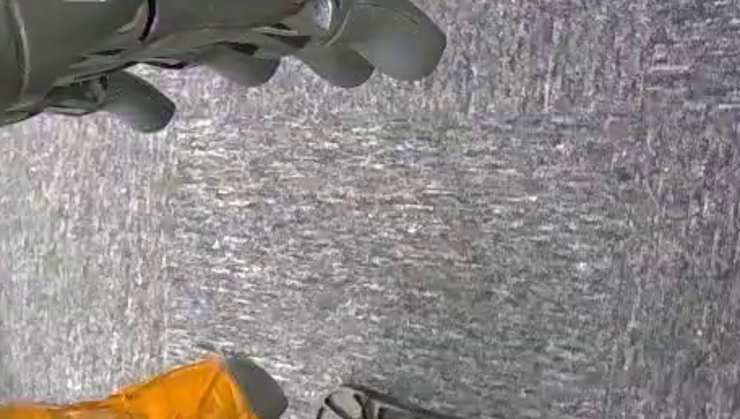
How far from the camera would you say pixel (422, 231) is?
Around 0.670 m.
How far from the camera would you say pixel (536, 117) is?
Around 0.632 m.
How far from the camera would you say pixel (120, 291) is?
Around 0.844 m.
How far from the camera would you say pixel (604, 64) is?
Around 0.611 m.
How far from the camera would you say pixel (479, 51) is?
Around 0.659 m.
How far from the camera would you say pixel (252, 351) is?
Around 0.746 m.
